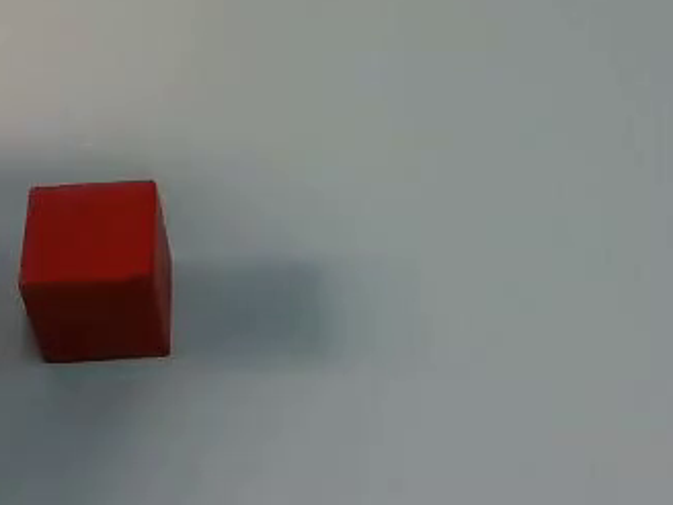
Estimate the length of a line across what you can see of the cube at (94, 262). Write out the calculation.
True span ~ 6.8 cm
Edge pixels: (91, 182), (98, 359)
Apparent span = sqrt((98 - 91)**2 + (359 - 182)**2) = 177 px
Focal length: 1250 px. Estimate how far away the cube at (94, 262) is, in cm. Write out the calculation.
Depth = focal length * true span / apparent span = 1250 * 6.8 / 177 = 48.0 cm
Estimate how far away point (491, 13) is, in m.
0.620
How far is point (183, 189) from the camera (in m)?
0.546
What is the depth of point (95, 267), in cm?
45.1
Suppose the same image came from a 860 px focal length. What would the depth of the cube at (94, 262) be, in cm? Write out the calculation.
Depth = focal length * true span / apparent span = 860 * 6.8 / 177 = 33.0 cm
